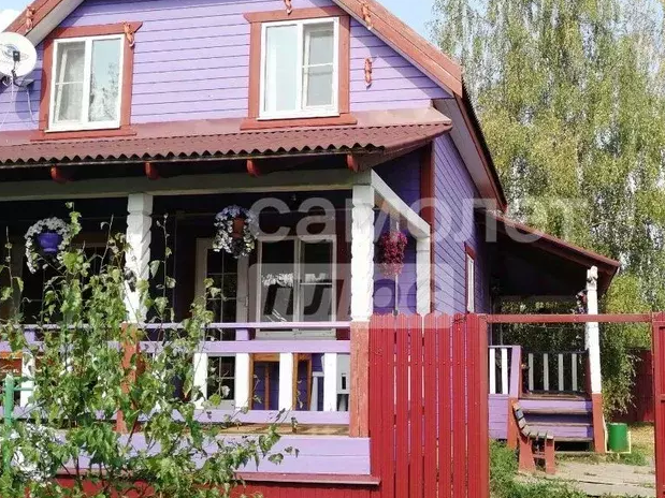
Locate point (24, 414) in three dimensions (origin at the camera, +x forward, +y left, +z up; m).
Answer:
(6.30, 2.44, -1.33)

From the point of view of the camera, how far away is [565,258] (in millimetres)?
12840

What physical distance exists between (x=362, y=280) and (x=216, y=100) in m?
4.51

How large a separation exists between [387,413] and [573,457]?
730 cm

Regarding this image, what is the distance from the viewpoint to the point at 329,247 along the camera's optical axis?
10027 millimetres

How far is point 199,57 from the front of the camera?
404 inches

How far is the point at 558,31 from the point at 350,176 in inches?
589

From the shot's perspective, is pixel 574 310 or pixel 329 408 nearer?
pixel 329 408

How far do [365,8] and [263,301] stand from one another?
3977 mm

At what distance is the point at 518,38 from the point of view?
1979 centimetres

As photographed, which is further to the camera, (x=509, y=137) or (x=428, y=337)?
(x=509, y=137)

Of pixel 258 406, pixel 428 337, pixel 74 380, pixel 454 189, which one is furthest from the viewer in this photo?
pixel 454 189

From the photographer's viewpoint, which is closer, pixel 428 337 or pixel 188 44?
pixel 428 337

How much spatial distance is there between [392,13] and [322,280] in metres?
3.49

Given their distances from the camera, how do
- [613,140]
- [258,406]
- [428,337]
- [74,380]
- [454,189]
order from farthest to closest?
1. [613,140]
2. [454,189]
3. [258,406]
4. [428,337]
5. [74,380]

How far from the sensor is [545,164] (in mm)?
18339

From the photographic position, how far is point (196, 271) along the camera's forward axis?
414 inches

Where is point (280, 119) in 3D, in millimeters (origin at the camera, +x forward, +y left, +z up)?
(9697, 633, 1629)

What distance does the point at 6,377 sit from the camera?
5.02 meters

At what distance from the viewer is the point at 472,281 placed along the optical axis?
13.4 m

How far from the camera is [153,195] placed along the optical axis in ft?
25.3

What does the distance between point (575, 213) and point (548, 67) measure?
165 inches

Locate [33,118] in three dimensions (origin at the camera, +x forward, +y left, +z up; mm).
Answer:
(10736, 3999, 1757)
